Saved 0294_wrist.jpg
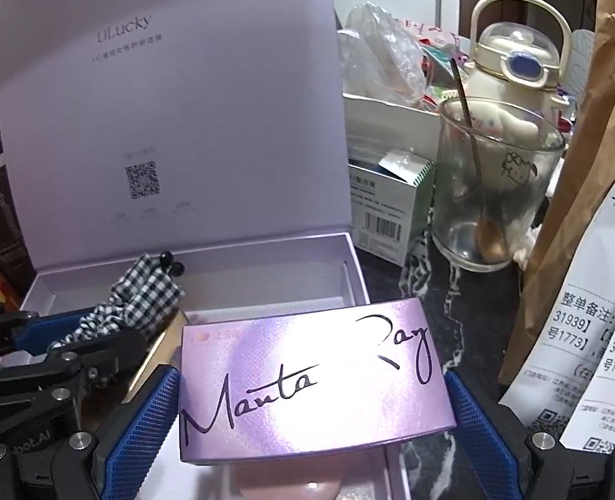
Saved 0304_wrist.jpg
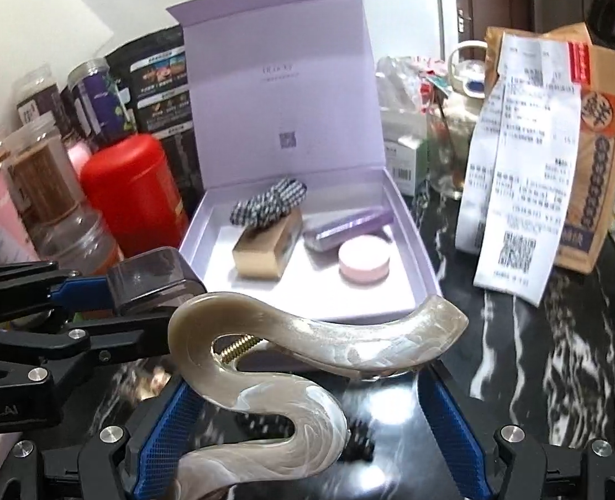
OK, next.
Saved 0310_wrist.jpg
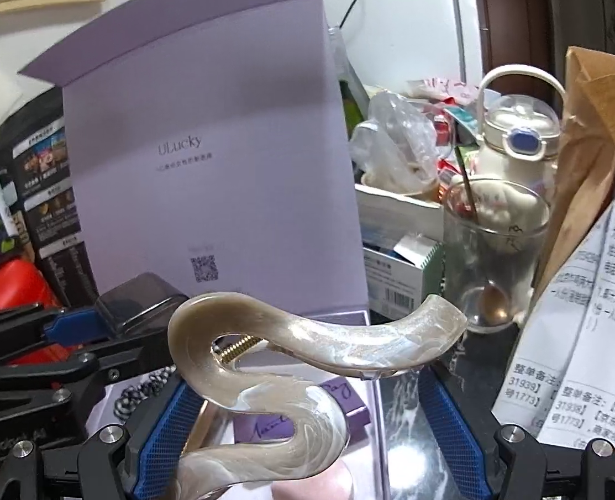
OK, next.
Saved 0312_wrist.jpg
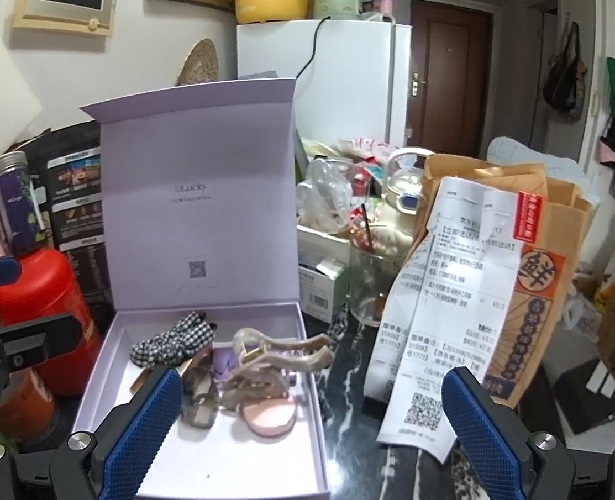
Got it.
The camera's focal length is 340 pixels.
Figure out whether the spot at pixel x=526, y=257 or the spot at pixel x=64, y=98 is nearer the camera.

the spot at pixel x=526, y=257

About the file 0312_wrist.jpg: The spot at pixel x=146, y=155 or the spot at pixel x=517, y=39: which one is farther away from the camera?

the spot at pixel x=517, y=39

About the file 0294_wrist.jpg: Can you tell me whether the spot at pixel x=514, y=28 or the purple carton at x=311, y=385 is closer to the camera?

the purple carton at x=311, y=385

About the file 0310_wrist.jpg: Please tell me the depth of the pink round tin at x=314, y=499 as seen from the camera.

6.2 inches

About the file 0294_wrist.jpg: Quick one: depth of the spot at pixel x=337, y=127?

6.4 inches

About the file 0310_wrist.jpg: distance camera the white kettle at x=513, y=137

9.6 inches

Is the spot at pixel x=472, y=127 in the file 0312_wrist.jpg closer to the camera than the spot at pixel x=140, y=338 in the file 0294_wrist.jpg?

no

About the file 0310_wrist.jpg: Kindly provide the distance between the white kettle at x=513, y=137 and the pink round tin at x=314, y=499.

12.2 inches

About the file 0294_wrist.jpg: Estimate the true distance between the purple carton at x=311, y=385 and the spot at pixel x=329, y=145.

4.6 inches

